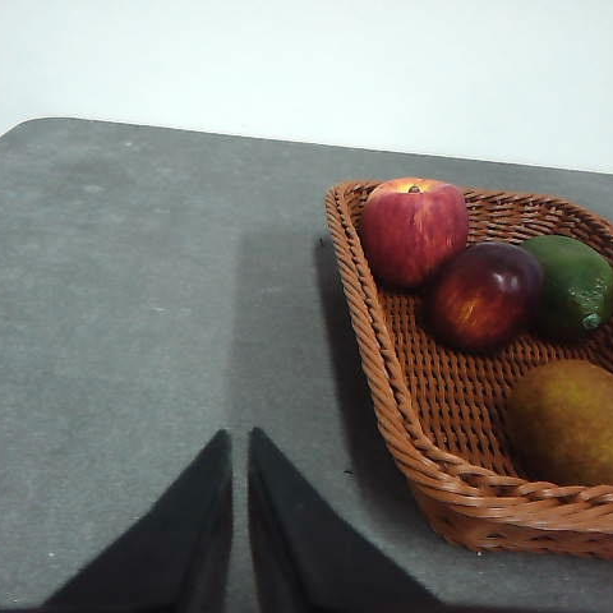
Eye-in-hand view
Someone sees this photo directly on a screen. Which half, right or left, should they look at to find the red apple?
Right
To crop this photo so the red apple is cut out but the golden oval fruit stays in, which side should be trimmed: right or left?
Left
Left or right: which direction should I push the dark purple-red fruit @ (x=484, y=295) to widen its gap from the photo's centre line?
Right
